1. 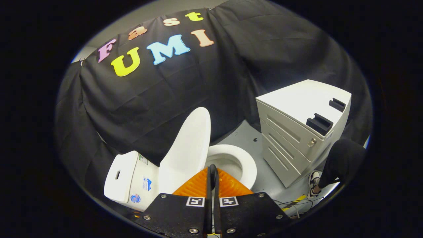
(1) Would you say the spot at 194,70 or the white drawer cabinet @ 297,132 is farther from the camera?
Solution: the spot at 194,70
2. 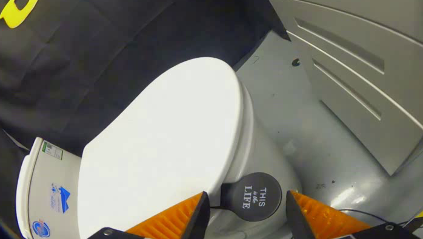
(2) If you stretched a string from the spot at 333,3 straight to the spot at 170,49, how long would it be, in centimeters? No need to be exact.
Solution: 87cm
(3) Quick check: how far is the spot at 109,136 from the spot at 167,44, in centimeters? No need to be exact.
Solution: 69cm
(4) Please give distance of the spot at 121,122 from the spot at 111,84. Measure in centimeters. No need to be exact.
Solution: 65cm
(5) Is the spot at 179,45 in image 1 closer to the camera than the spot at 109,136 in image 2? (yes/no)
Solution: no
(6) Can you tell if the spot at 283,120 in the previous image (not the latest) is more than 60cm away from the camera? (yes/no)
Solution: no
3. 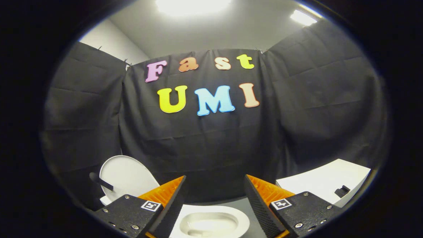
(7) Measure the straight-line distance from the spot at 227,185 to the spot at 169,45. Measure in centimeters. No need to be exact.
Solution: 347cm
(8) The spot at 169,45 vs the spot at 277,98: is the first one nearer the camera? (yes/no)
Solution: no
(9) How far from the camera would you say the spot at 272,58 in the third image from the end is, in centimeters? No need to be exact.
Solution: 63cm
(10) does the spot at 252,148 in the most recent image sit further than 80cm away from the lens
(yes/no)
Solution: yes
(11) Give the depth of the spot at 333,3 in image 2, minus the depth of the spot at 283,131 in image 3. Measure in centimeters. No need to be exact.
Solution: -86cm
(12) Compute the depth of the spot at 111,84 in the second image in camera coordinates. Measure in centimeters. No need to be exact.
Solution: 90cm
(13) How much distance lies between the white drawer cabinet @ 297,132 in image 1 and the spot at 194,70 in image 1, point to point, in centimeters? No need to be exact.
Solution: 97cm
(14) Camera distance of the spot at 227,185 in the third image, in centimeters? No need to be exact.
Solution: 101cm
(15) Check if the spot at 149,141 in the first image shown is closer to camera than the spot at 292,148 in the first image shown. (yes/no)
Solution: no
